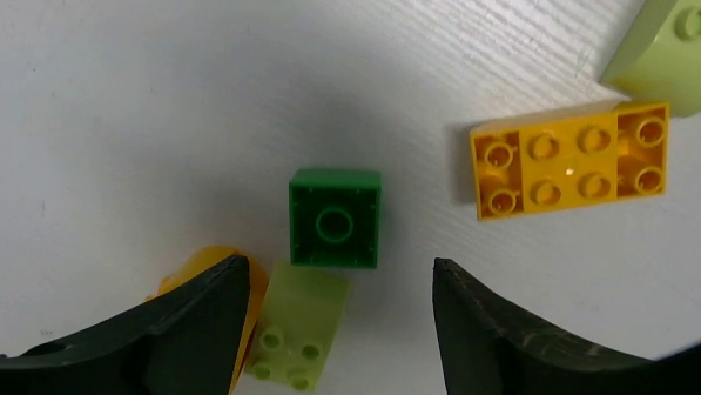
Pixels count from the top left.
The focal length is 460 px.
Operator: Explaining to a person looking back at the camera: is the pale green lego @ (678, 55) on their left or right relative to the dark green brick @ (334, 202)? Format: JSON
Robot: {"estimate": "left"}
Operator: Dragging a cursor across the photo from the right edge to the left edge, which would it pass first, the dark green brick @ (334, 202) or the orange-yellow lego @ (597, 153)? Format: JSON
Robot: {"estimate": "the orange-yellow lego"}
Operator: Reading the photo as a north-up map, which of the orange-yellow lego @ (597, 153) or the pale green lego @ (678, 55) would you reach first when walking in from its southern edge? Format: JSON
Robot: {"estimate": "the orange-yellow lego"}
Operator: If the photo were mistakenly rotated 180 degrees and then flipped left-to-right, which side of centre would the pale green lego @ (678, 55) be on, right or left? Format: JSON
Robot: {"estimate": "right"}
